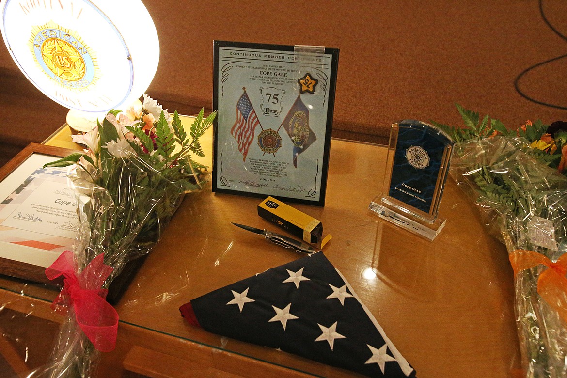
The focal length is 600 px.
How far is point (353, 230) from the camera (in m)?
1.05
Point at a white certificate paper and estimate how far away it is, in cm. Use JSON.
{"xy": [273, 120], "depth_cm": 104.7}
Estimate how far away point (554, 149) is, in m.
1.06
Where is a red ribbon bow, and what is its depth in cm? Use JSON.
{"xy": [87, 298], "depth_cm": 89.4}
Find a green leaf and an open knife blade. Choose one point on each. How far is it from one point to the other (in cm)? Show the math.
Green leaf: pixel (65, 161), depth ~ 100.4 cm
Open knife blade: pixel (281, 239), depth ~ 100.2 cm
Gap in the image plane ~ 38.3 cm
Depth gap = 100.4 - 100.2 = 0.2 cm
Distance = sqrt(gap in the image plane**2 + depth gap**2) = sqrt(38.3**2 + 0.2**2) = 38.3 cm
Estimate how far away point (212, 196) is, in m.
1.11
